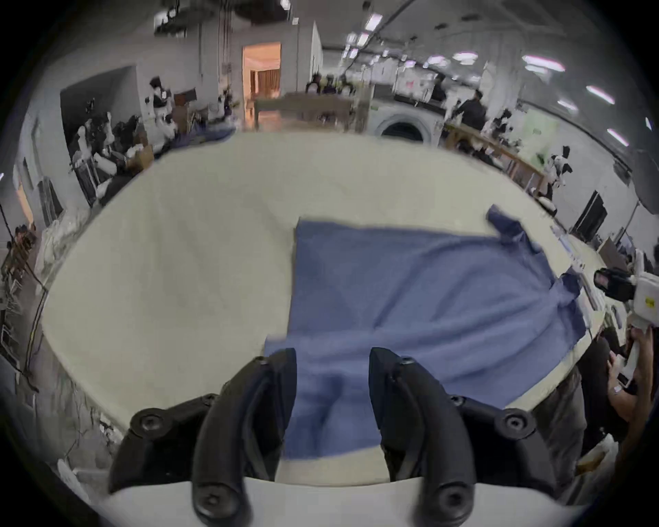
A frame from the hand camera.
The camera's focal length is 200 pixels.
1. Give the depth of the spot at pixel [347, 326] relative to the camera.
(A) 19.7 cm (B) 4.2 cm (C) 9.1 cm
A
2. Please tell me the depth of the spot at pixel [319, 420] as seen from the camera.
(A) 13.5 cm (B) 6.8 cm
A
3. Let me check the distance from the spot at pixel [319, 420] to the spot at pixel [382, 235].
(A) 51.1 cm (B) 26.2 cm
B
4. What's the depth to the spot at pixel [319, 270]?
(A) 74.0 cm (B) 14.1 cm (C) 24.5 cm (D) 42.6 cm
C
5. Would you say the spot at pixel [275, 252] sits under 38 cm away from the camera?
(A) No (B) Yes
B
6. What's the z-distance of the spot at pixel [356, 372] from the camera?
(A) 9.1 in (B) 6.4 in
B
